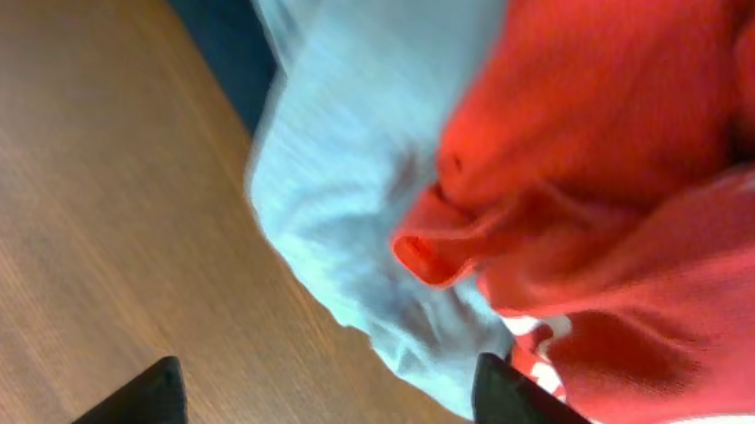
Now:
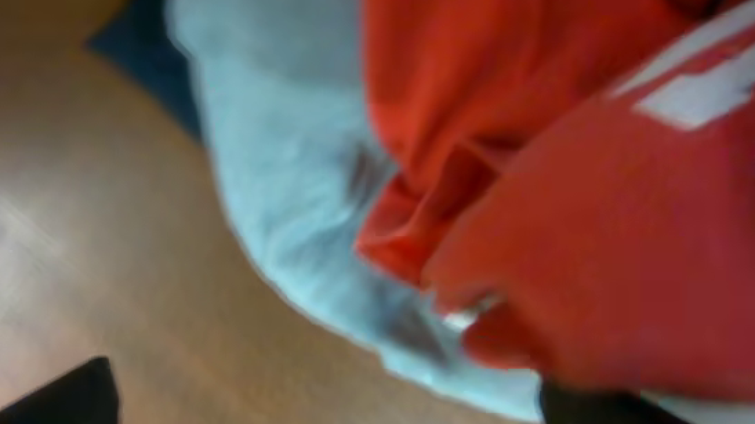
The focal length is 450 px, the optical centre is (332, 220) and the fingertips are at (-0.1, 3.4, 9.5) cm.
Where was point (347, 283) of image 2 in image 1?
[369, 267]
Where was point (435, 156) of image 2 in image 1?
[493, 183]
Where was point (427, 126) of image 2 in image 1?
[497, 157]
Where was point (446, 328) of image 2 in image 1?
[448, 321]
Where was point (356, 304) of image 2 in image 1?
[375, 287]
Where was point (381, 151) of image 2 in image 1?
[429, 159]
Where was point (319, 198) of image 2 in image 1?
[363, 185]
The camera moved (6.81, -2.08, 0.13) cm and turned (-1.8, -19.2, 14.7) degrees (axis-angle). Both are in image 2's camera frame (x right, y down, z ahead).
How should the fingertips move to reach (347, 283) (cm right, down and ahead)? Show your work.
Same point in image 1: (369, 267)
Lens distortion: small
With the camera's turn undone = (369, 267) rotated by (1.8, 19.2, -14.7) degrees = (540, 224)
Shift in x = 540 - 347 = 193 px
Pixels from centre = 540 - 332 = 208 px
Depth = (focal length · move right - pixels from centre · move ahead) / shift = (450 · 6.81 - 208 · 0.13) / 193 = (3064.5 - 27.04) / 193 = 3037.46 / 193 = 15.7 cm
Right of the camera = (x - centre x) · depth / focal length = (347 - 332) · 15.7 / 450 = 0.5 cm
Down from the camera = (y - centre y) · depth / focal length = (283 - 220) · 15.7 / 450 = 2.2 cm
Offset = (right, down, depth) - fingertips = (0.5, 2.2, 15.7) - (-0.1, 3.4, 9.5) = (0.6, -1.2, 6.2) cm
Between the fingers? no
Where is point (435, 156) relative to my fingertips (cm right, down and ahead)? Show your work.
Same point in image 1: (493, 183)
Lens distortion: small
With the camera's turn undone = (493, 183) rotated by (1.8, 19.2, -14.7) degrees = (673, 90)
Shift in x = 673 - 435 = 238 px
Pixels from centre = 673 - 332 = 341 px
Depth = (focal length · move right - pixels from centre · move ahead) / shift = (450 · 6.81 - 341 · 0.13) / 238 = (3064.5 - 44.33) / 238 = 3020.17 / 238 = 12.7 cm
Right of the camera = (x - centre x) · depth / focal length = (435 - 332) · 12.7 / 450 = 2.9 cm
Down from the camera = (y - centre y) · depth / focal length = (156 - 220) · 12.7 / 450 = -1.8 cm
Offset = (right, down, depth) - fingertips = (2.9, -1.8, 12.7) - (-0.1, 3.4, 9.5) = (3.0, -5.2, 3.2) cm
Between the fingers? no
